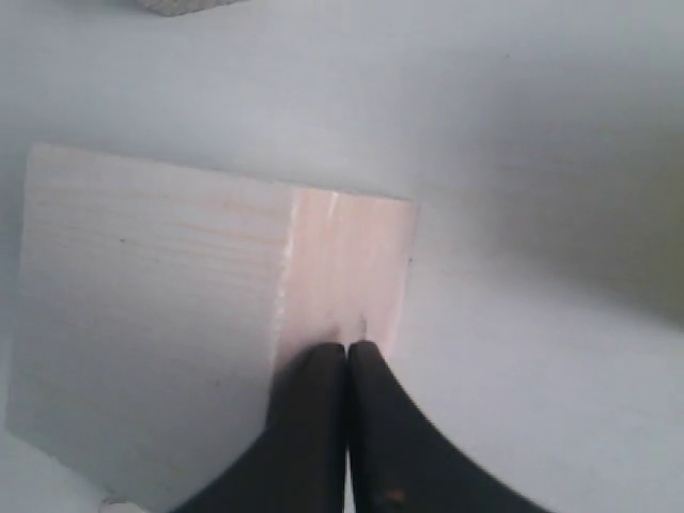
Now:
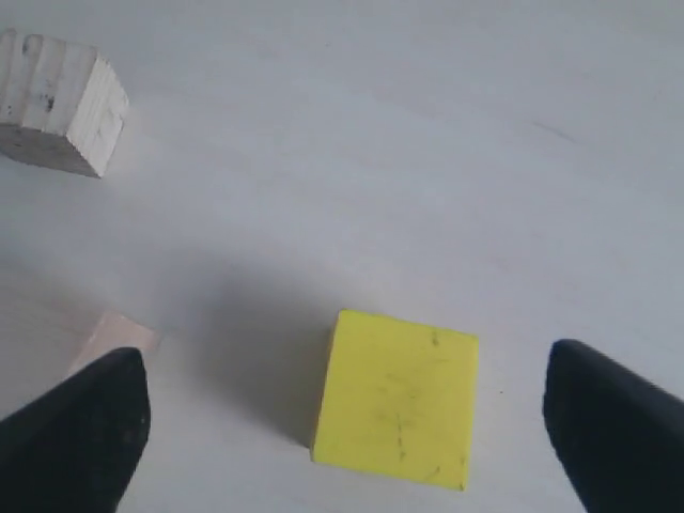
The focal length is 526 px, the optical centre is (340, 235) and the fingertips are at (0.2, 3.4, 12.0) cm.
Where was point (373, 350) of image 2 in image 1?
out of view
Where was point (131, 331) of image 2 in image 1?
[366, 212]
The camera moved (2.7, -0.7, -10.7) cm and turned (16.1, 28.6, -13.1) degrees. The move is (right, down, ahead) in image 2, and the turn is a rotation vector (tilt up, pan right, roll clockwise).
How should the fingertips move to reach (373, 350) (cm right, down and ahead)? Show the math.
In image 1: out of view, so can't triangulate
Depth by eye ≈ 21.5 cm
Right of the camera = (x − centre x) × depth ÷ focal length = (373 − 340) × 21.5 ÷ 526 = 1.3 cm
Down from the camera = (y − centre y) × depth ÷ focal length = (350 − 235) × 21.5 ÷ 526 = 4.7 cm
From the fingertips = (right, down, depth) − fingertips = (1.3, 4.7, 21.5) − (0.2, 3.4, 12.0) = (1.1, 1.3, 9.5) cm
If I closed now, would that point be between the fingertips? no
